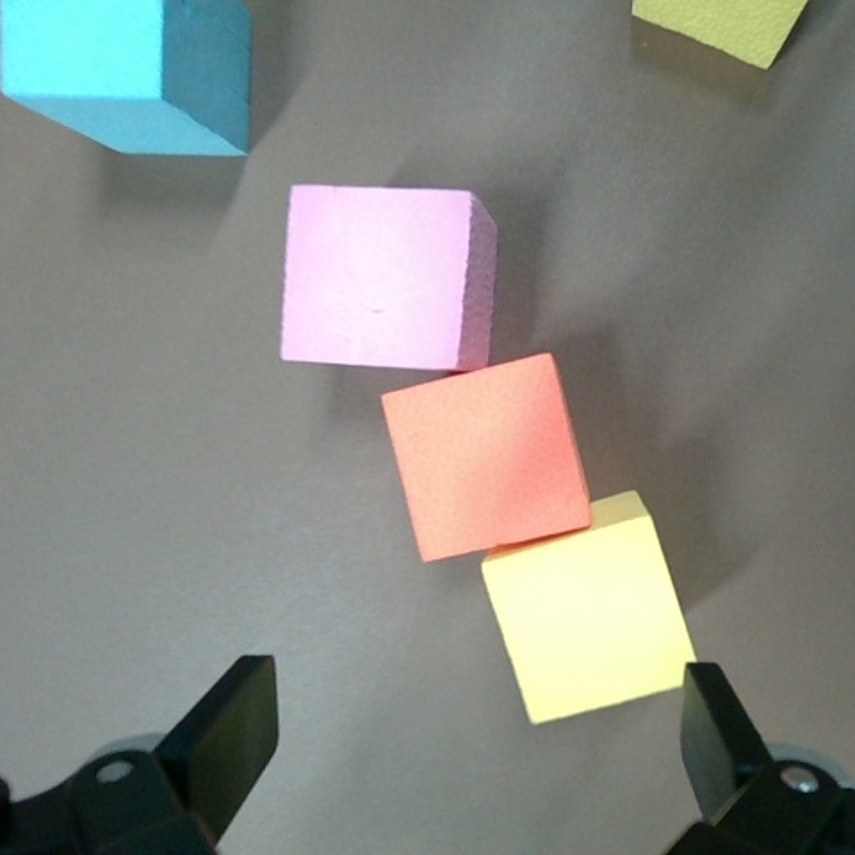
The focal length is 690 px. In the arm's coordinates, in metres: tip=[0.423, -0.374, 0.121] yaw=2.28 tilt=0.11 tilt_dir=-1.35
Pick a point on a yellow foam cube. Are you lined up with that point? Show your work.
Yellow foam cube: at (586, 608)
Going straight down, the gripper lands at: (515, 607)
Offset right in the image ~ 0.024 m
Offset up in the image ~ 0.000 m
Image right, in the arm's axes = (cos(yaw), sin(yaw)) = (cos(2.28), sin(2.28)) = (-0.651, 0.759)
Image up, in the arm's axes = (-sin(yaw), cos(yaw)) = (-0.759, -0.651)
Move = offset right * image right + offset up * image up = 0.024 * (-0.651, 0.759) + 0.000 * (-0.759, -0.651) = (-0.016, 0.018) m
Target = tip + move = (0.423, -0.374) + (-0.016, 0.018) = (0.407, -0.356) m
Length of the move = sqrt((-0.016)**2 + 0.018**2) = 0.024 m
Lined up (within 0.02 m)? 0.024 >= 0.02, so no
